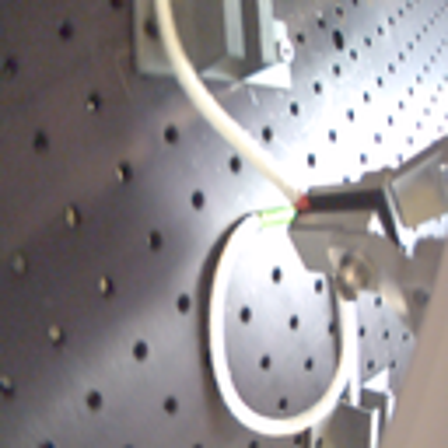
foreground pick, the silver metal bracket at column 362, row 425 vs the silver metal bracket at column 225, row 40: The silver metal bracket at column 225, row 40.
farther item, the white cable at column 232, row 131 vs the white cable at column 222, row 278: The white cable at column 222, row 278.
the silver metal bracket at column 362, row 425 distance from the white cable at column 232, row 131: 0.156 metres.
